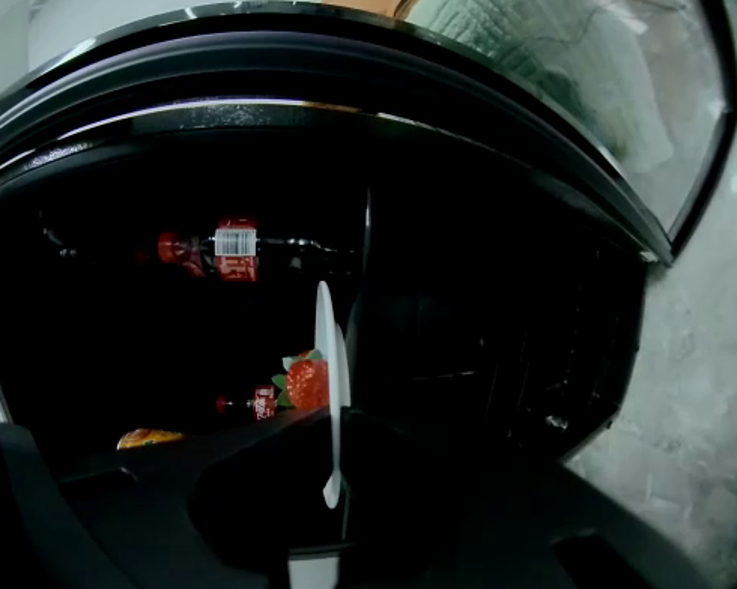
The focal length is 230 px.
Query: Camera-to-spot at pixel 230,259 range, in centimeters?
Result: About 14.9 centimeters
Query: Let me know the depth of the spot at pixel 167,437. (in centimeters)
Result: About 14.8 centimeters
Query: What's the camera's distance to the spot at pixel 217,232, in centimeters?
Result: About 14.3 centimeters
Query: Depth estimate for the spot at pixel 254,250, please. (in centimeters)
Result: About 15.3 centimeters
Query: Range to the spot at pixel 279,244, in centimeters?
Result: About 16.4 centimeters
Query: distance the spot at pixel 167,437 and the spot at pixel 230,259
(in centimeters)
Result: About 19.2 centimeters
